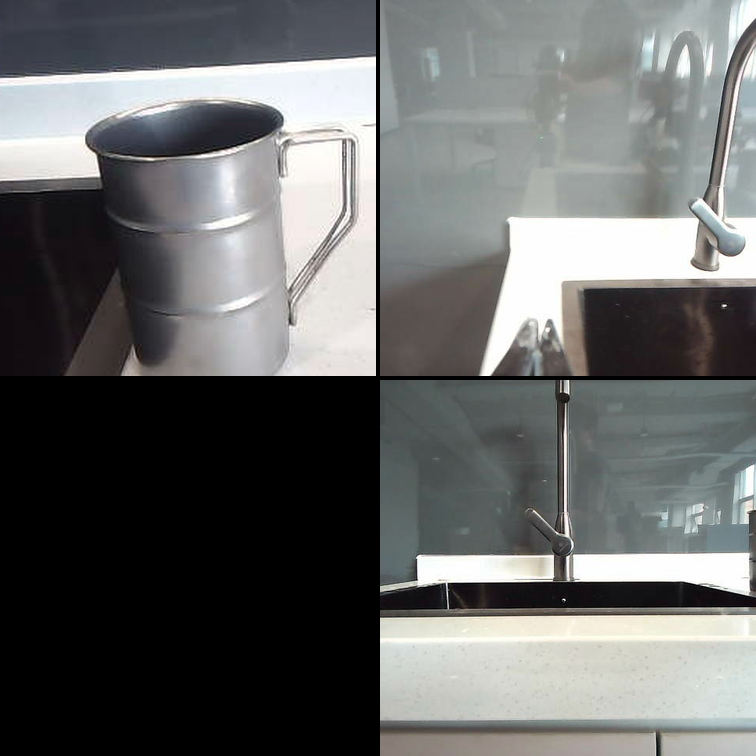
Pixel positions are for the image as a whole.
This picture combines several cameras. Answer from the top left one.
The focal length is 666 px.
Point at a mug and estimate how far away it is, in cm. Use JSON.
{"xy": [206, 251], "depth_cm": 24.2}
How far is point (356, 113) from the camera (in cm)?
57.9
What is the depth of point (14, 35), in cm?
58.2
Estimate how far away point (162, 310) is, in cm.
25.8
